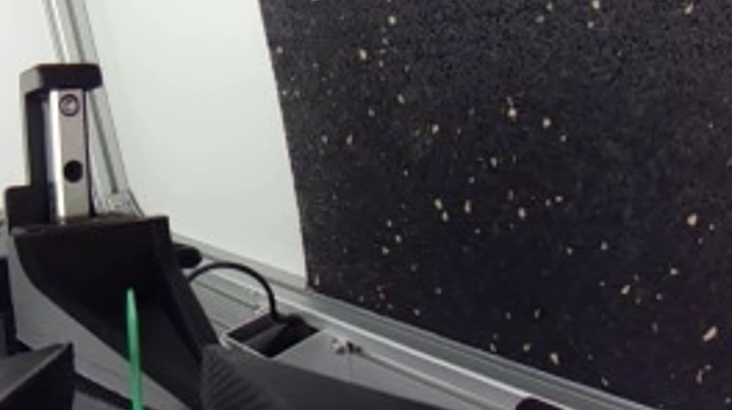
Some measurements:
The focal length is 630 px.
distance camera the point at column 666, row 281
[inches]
12.0 in

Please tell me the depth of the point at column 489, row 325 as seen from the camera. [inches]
15.9 in

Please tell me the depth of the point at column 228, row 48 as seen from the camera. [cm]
52.1 cm

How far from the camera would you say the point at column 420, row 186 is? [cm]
41.0 cm

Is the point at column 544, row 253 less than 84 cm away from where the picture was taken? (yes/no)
yes

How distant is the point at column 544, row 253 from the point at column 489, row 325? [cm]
7.1 cm

